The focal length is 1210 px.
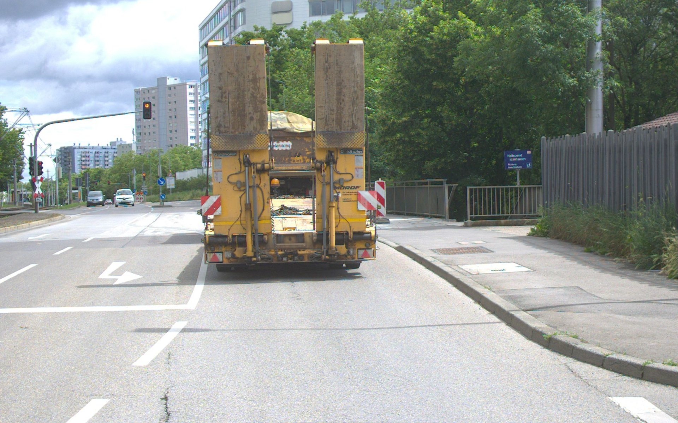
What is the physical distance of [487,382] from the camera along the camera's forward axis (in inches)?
359

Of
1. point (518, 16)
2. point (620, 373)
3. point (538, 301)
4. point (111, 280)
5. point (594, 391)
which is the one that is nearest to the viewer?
point (594, 391)

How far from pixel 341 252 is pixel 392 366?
7313 millimetres

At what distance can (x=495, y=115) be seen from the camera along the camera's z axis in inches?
1559

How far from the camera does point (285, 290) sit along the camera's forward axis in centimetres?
1649

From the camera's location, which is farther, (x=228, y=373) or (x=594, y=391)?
(x=228, y=373)

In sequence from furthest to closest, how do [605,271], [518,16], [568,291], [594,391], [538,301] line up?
[518,16] > [605,271] > [568,291] > [538,301] > [594,391]

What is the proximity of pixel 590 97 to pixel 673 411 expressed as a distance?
26623mm

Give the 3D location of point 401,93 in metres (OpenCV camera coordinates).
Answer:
(2.26, -3.94, 42.38)

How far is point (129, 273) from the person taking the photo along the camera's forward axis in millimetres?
19899

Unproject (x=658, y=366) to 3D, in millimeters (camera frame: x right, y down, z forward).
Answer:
(2437, 1198, 9165)

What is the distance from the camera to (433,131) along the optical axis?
41.1 meters

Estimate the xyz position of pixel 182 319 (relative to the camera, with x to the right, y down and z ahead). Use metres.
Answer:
(-1.71, 1.24, 13.41)

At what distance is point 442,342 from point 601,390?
2590 mm

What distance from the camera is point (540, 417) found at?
7752 millimetres

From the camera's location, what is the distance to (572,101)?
3334 cm

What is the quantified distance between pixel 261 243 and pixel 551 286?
4.43 m

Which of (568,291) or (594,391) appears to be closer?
(594,391)

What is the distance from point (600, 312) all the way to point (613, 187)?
8.46 m

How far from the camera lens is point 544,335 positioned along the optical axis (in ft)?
36.2

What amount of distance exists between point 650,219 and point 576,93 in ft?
53.3

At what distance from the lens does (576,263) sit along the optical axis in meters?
17.8
